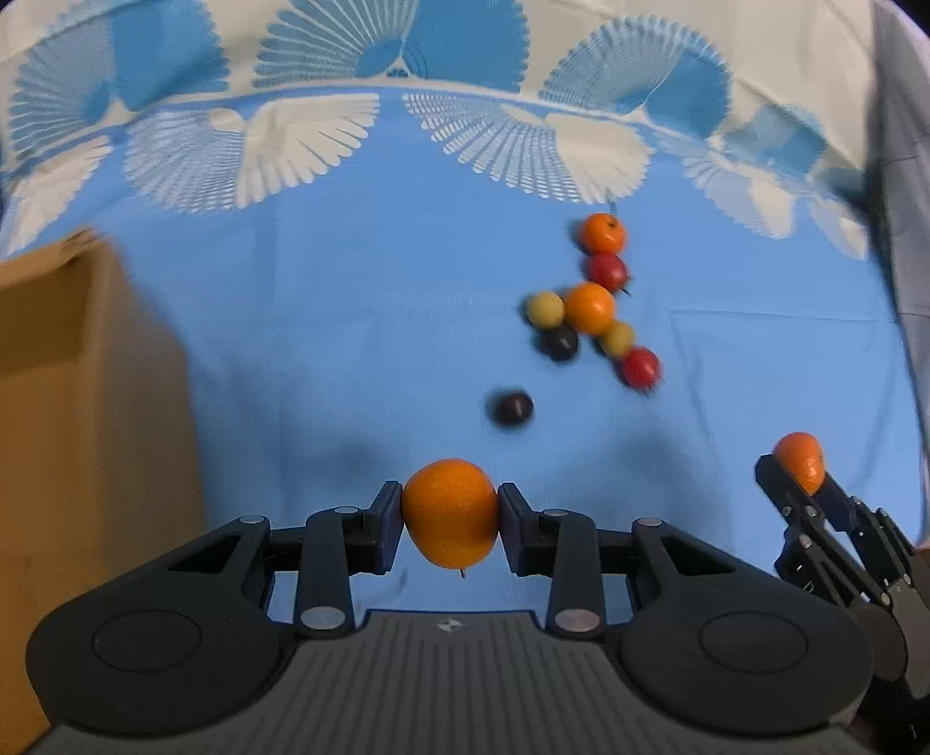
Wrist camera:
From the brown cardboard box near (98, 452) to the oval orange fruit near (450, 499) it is 12.8 centimeters.
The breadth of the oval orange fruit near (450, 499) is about 3.0 centimeters.
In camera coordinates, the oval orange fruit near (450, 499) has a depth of 12.9 centimeters.
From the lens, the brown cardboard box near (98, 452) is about 11.6 centimeters away.
